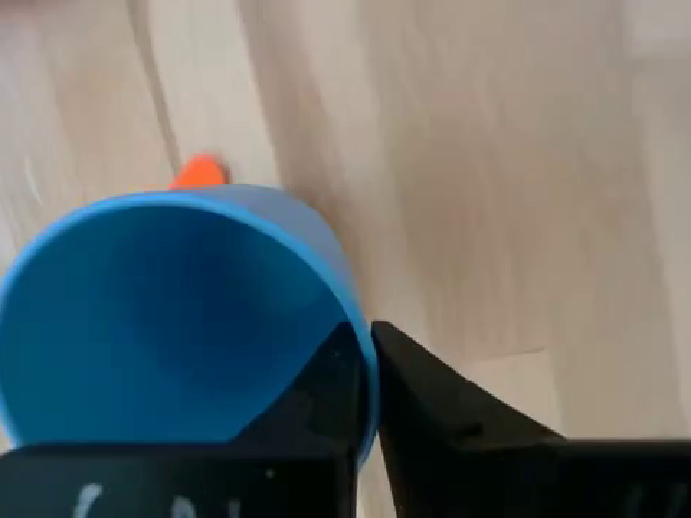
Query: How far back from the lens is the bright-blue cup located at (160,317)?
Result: About 14.1 centimetres.
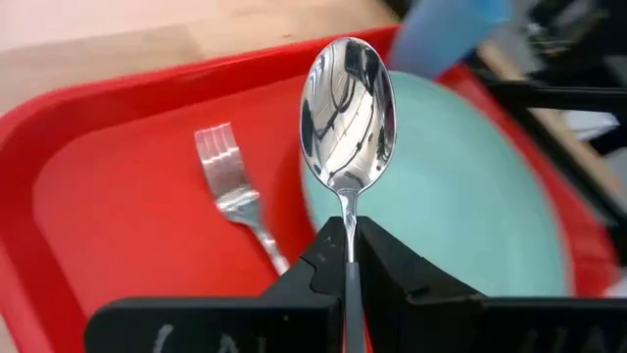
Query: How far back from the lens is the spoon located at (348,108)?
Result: About 11.5 centimetres.
